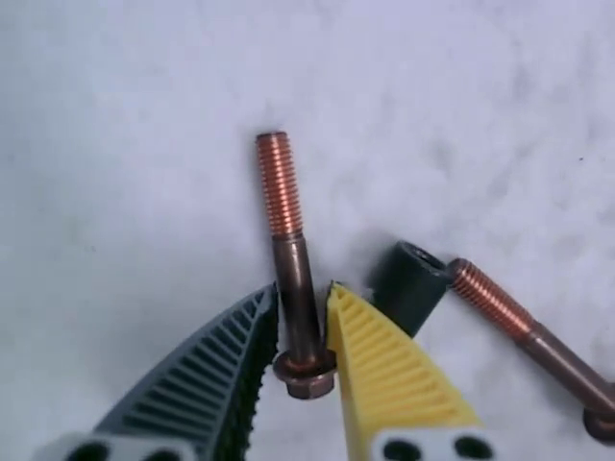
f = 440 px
Range to the spot at (104,54)?
[A] 100 centimetres
[B] 47 centimetres
[C] 11 centimetres
[D] 22 centimetres
C
Find the distance between the spot at (439,257) and the camera.
[A] 35 centimetres
[B] 7 centimetres
[C] 20 centimetres
[D] 12 centimetres
D
Camera-to-spot at (323,167) range?
[A] 11 centimetres
[B] 17 centimetres
A
